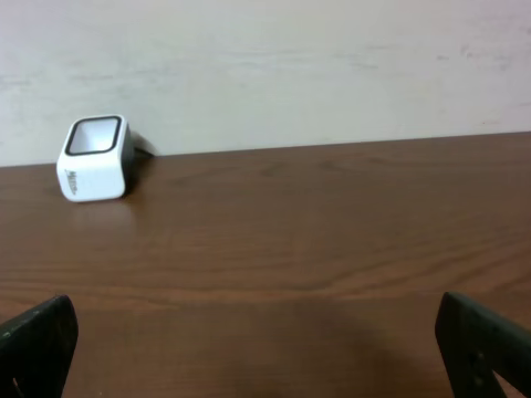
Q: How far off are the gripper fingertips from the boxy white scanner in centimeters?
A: 44.8 centimeters
